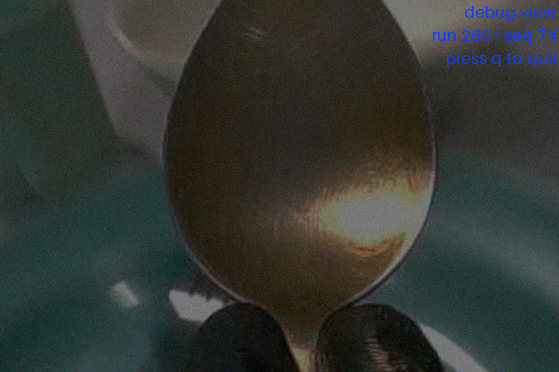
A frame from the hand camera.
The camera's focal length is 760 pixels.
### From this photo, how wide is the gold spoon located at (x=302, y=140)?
Approx. 45 mm.

